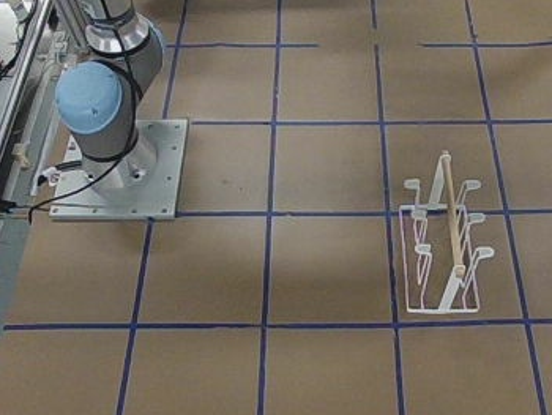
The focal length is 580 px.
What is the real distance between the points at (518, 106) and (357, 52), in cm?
39.9
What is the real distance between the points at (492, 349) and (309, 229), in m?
0.413
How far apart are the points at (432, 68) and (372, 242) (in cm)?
50.0
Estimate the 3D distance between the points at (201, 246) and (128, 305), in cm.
17.4
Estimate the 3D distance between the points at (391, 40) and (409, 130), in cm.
28.1
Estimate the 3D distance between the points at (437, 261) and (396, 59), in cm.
55.2
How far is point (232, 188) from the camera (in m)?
1.214
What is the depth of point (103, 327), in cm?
105.9
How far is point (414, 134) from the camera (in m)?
1.272
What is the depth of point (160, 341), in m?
1.051
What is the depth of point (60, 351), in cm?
103.8
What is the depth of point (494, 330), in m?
1.054
